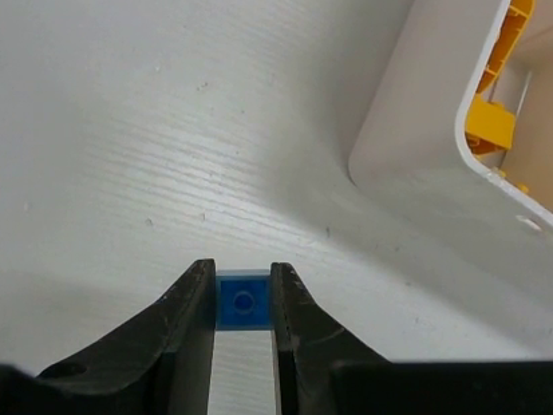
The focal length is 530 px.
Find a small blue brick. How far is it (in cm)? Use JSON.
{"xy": [240, 289], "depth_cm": 15.0}
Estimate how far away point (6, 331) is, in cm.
20.2
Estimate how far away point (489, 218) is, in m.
0.222
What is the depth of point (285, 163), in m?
0.255
